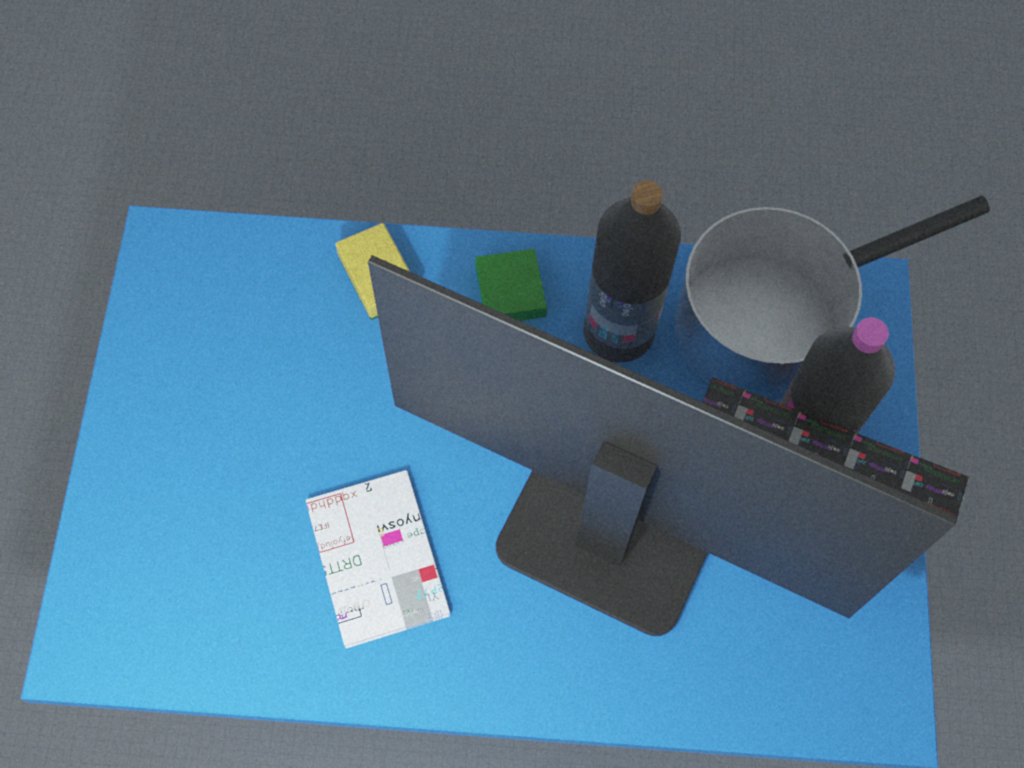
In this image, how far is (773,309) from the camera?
5.113ft

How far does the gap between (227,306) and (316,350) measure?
12.6 cm

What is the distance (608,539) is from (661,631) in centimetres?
12.7

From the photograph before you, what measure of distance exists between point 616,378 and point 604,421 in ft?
0.327

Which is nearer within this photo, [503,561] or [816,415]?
[816,415]

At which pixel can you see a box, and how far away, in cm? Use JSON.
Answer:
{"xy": [512, 284], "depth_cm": 154.2}

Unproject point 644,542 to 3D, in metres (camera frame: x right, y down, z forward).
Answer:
(0.149, 0.178, 1.433)

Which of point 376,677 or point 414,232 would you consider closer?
point 376,677

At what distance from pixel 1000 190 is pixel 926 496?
157.0 cm

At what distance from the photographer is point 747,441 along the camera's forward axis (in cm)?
104.9

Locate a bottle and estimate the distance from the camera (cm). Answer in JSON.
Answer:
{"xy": [630, 274], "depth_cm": 132.9}

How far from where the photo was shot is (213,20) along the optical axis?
2779mm

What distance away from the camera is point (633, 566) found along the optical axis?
1.422 m

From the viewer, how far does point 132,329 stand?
1541 millimetres

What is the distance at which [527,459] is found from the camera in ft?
4.394

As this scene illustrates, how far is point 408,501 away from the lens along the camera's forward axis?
56.83 inches

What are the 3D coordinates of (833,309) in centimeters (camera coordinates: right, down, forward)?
(38.9, -9.0, 154.2)

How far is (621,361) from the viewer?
152.9cm

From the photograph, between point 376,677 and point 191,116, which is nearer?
point 376,677
